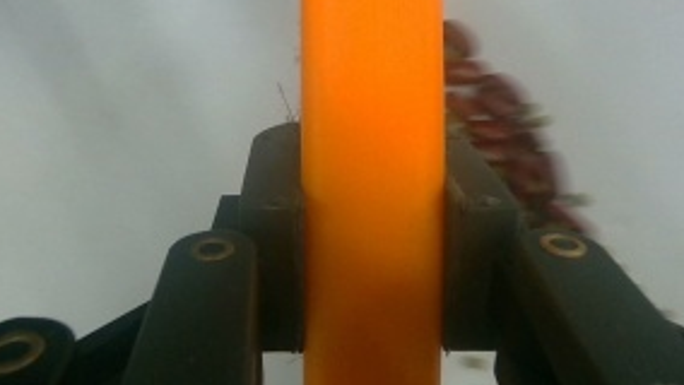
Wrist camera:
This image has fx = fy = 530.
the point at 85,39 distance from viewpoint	0.194 m.
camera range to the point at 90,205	0.188 m.
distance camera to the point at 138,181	0.188 m.
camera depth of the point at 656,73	0.178 m.
